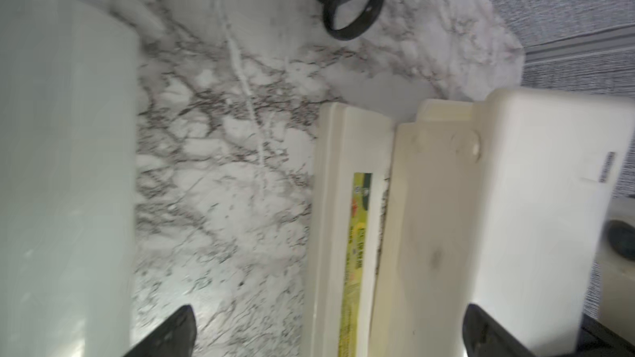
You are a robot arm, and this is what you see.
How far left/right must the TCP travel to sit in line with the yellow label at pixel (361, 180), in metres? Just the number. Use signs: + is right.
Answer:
0.042
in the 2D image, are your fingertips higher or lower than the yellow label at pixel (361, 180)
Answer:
lower
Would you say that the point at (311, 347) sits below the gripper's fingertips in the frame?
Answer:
yes
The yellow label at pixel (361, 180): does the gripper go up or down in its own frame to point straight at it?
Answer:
down
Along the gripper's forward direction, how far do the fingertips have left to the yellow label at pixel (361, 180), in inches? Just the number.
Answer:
7.4
